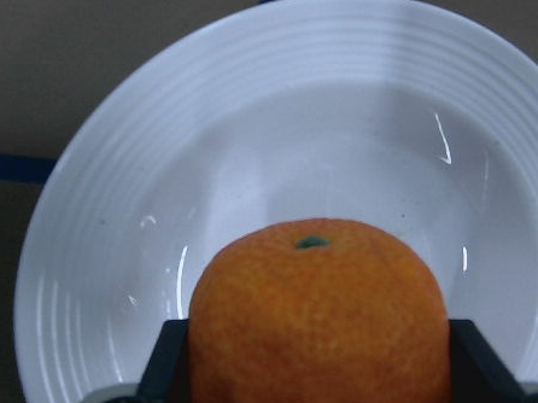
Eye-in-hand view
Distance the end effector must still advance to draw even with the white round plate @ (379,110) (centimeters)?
5.4
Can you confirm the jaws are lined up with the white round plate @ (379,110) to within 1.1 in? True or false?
False
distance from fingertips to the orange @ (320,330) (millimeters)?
34
